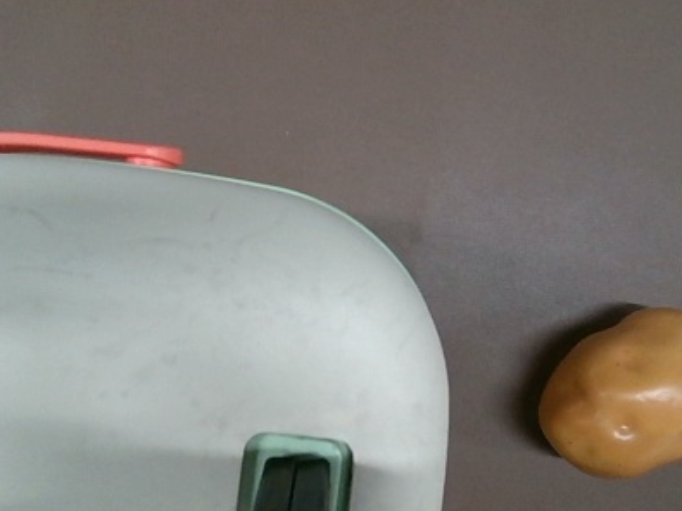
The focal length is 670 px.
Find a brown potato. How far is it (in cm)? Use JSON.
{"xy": [632, 403], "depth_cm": 29.0}
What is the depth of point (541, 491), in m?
0.345
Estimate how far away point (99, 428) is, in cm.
15.6
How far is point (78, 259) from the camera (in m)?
0.159
